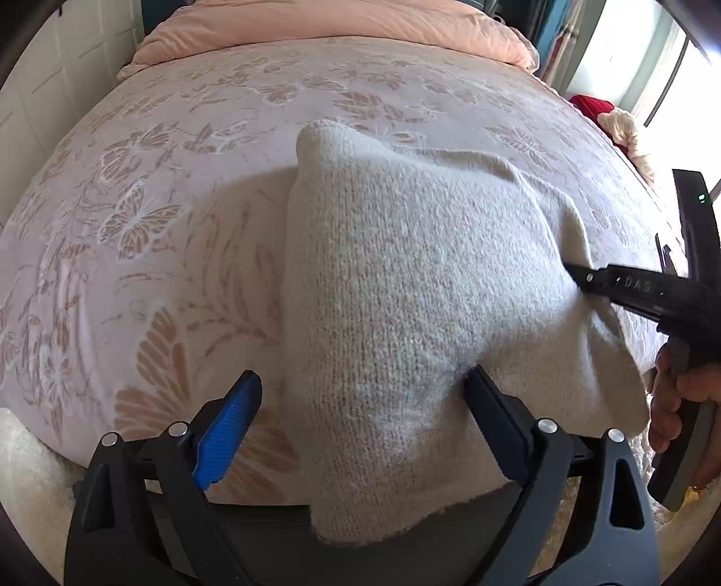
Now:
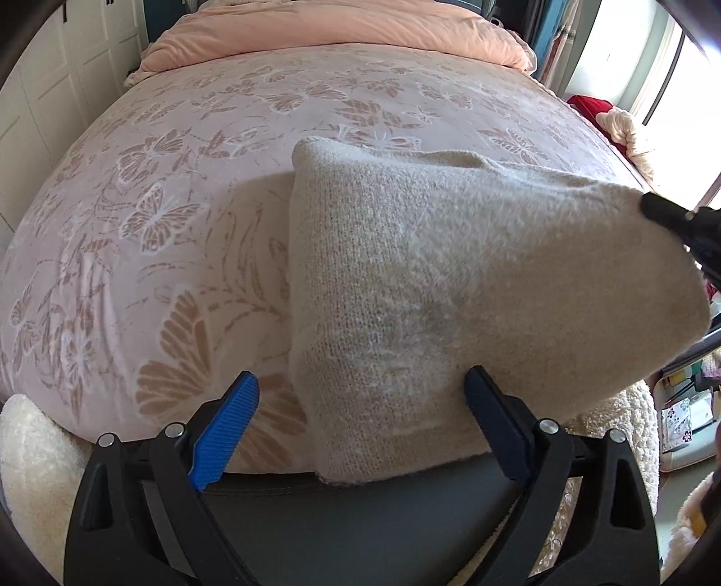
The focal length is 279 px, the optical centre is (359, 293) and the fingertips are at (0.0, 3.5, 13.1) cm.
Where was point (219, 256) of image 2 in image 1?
[200, 266]
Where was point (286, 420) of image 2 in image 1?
[275, 457]
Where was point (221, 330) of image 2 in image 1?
[201, 354]
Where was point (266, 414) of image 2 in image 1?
[253, 450]
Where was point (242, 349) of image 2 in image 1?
[224, 376]
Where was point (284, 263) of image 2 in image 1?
[272, 275]
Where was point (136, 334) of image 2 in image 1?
[112, 355]
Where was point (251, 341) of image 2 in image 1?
[234, 366]
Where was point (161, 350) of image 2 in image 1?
[138, 374]
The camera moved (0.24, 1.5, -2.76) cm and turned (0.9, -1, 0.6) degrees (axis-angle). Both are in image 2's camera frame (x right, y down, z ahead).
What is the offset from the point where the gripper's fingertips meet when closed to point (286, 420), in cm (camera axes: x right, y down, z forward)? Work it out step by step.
Match in image 1: (275, 457)
Lens distortion: too large to triangulate
Depth ≈ 16.1 cm
Right of the camera ≈ -4.7 cm
Down from the camera ≈ 8.2 cm
From the fingertips = (right, down, depth) − fingertips = (-4.7, 8.2, 16.1) − (0.0, 3.5, 13.1) = (-4.7, 4.7, 3.0) cm
Between the fingers? no
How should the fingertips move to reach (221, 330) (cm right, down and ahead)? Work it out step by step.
Match in image 1: (201, 354)
Lens distortion: too large to triangulate
Depth ≈ 17.9 cm
Right of the camera ≈ -9.8 cm
Down from the camera ≈ 2.6 cm
From the fingertips = (right, down, depth) − fingertips = (-9.8, 2.6, 17.9) − (0.0, 3.5, 13.1) = (-9.8, -0.9, 4.8) cm
Between the fingers? no
